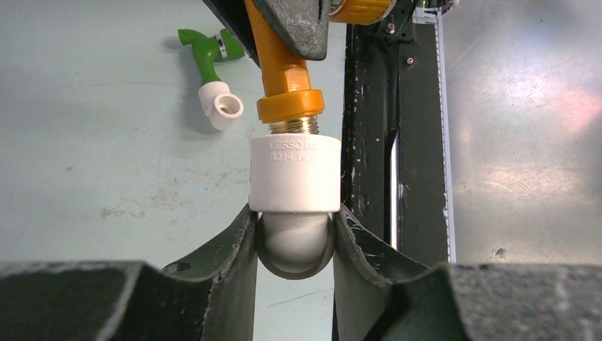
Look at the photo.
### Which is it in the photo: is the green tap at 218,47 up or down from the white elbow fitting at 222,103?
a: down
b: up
b

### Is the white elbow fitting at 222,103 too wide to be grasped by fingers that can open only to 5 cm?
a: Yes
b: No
b

